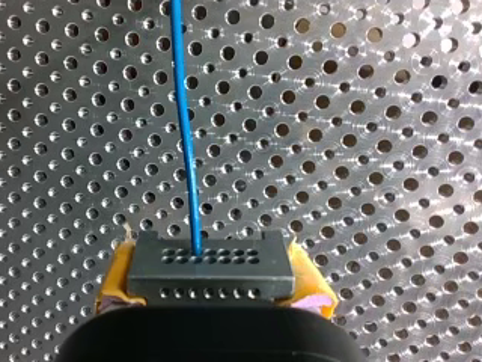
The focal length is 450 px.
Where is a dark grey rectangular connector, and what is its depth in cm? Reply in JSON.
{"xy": [240, 273], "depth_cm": 11.2}
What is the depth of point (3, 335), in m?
0.371
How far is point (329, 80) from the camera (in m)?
0.265
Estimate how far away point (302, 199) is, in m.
0.292
